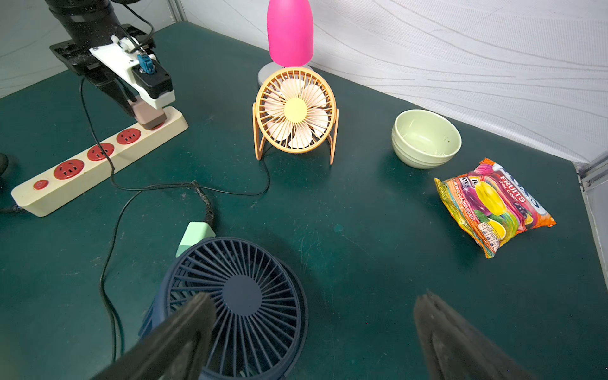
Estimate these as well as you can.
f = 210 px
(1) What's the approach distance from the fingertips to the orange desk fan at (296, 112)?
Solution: 0.306 meters
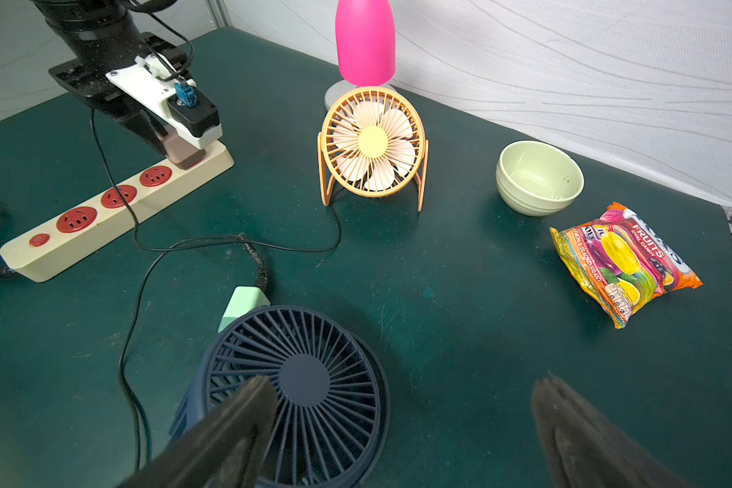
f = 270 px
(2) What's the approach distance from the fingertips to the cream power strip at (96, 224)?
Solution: 0.234 meters
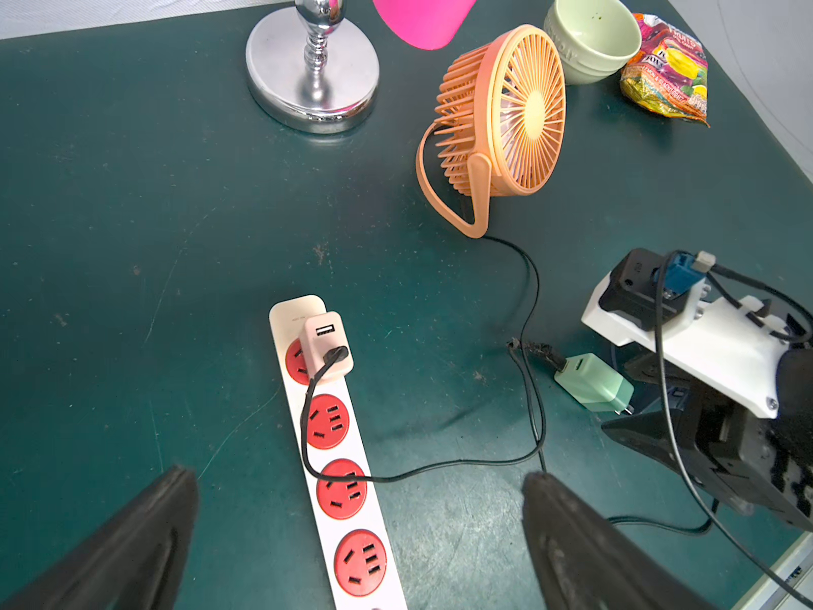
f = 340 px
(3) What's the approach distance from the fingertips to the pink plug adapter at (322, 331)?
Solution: 0.128 meters
